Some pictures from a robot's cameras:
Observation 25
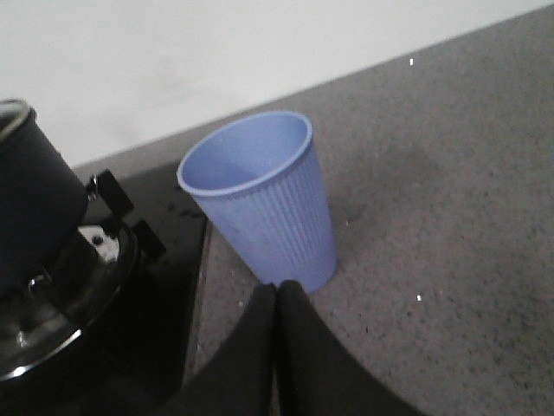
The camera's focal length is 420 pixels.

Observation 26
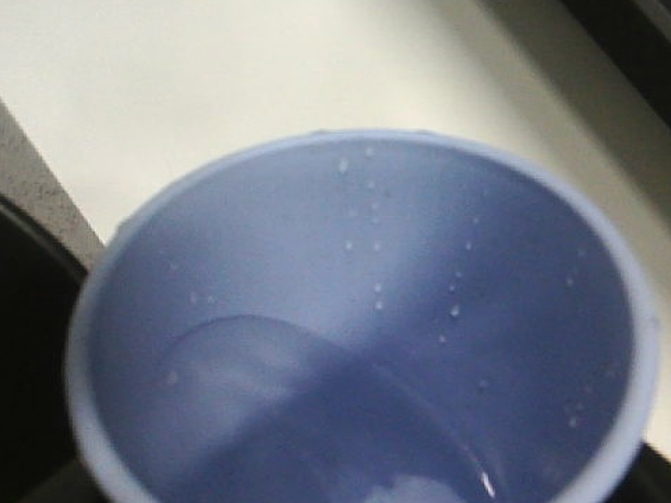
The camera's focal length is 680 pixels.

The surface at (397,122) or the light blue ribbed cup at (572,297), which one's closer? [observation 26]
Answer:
the light blue ribbed cup at (572,297)
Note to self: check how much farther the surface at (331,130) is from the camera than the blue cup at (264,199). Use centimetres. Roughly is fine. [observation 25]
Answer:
approximately 23 centimetres
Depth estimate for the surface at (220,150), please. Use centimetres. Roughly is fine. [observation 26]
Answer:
approximately 43 centimetres
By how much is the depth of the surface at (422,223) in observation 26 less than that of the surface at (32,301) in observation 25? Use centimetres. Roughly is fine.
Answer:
18 centimetres
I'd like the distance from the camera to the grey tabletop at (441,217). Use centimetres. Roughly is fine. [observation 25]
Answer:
approximately 30 centimetres
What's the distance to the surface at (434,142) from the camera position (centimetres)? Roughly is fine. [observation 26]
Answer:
approximately 13 centimetres
